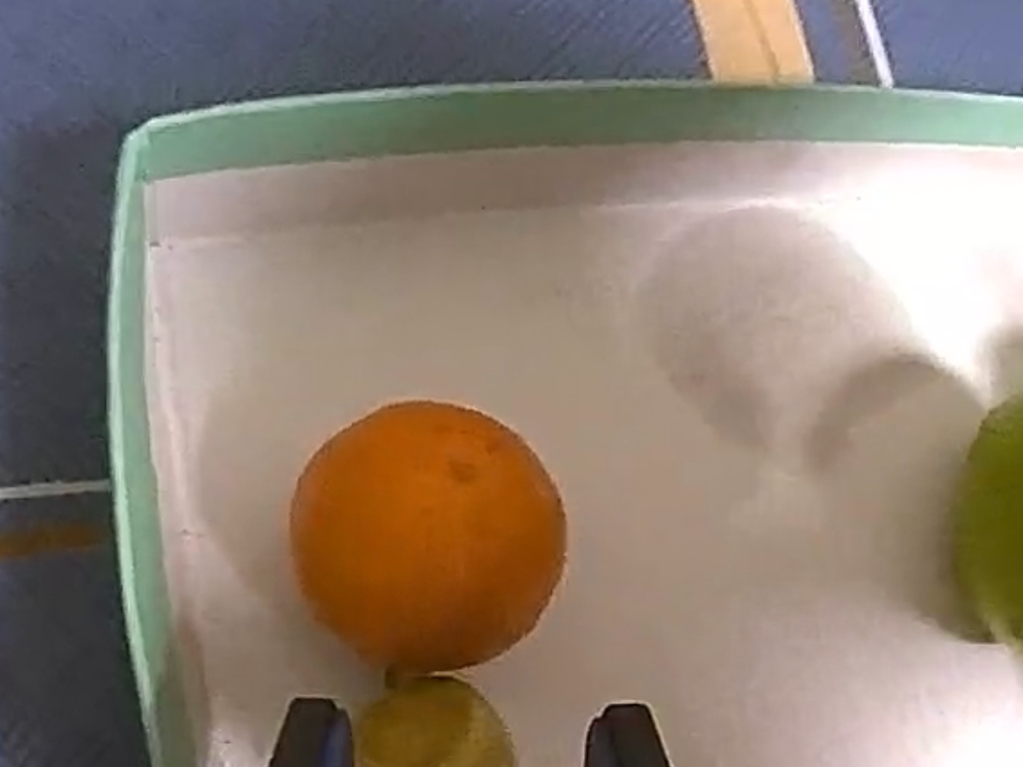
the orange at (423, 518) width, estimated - 3.3 centimeters
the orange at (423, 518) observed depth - 12.9 centimeters
